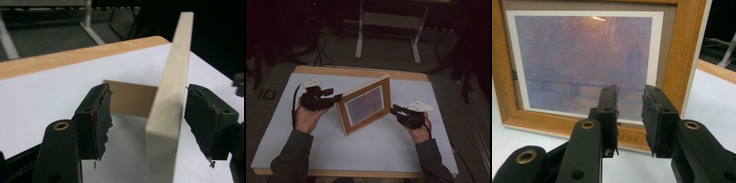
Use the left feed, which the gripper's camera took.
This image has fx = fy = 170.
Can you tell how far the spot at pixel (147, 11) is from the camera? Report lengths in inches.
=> The depth is 60.8 inches.
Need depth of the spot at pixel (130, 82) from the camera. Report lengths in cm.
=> 41.1 centimeters from the camera.
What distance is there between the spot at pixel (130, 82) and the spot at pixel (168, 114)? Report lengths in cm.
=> Around 31.1 centimeters, point to point.
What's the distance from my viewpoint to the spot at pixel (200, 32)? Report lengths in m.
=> Somewhere near 1.091 meters.
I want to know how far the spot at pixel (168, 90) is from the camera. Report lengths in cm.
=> 10.9 centimeters from the camera.
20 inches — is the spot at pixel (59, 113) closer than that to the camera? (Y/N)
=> Y
